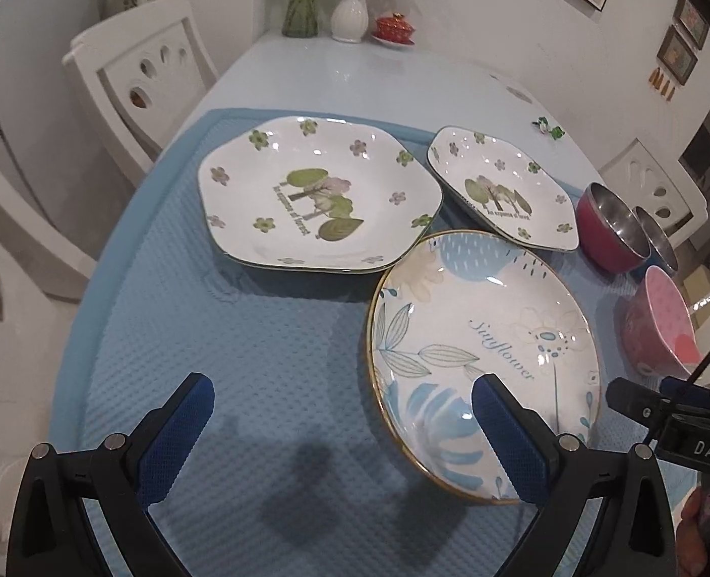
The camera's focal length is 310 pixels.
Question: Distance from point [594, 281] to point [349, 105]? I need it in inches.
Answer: 14.8 in

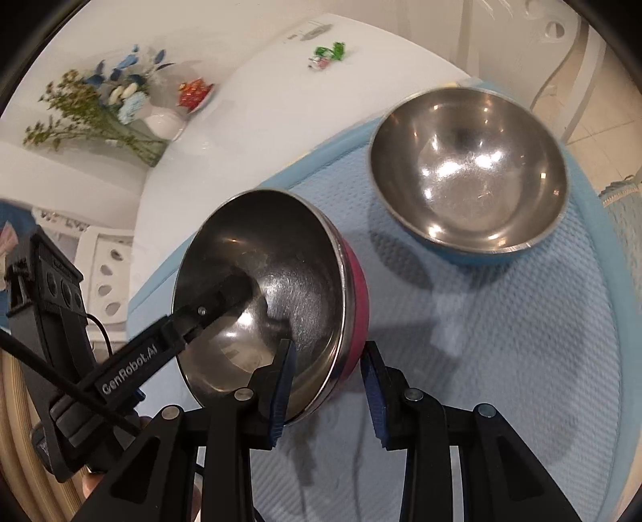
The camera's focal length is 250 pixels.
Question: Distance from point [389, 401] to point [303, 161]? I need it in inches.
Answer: 8.7 in

